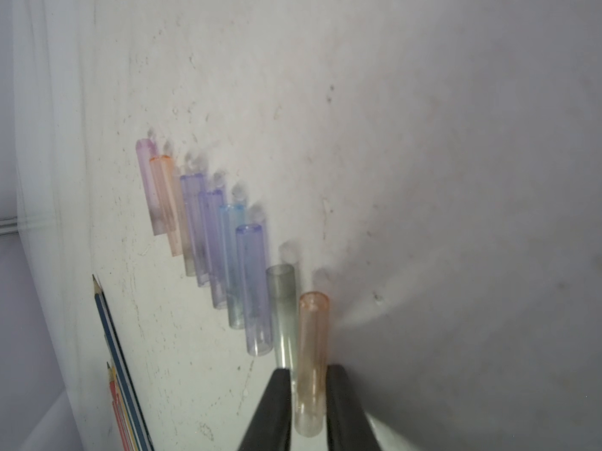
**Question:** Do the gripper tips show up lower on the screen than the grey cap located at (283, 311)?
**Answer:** yes

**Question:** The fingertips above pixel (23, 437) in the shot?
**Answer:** yes

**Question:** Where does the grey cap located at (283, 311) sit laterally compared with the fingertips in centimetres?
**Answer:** left 0.9 centimetres

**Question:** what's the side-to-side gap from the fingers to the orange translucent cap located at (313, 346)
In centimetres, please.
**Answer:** right 0.2 centimetres

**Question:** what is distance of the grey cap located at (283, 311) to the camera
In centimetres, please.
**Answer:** 10.3 centimetres

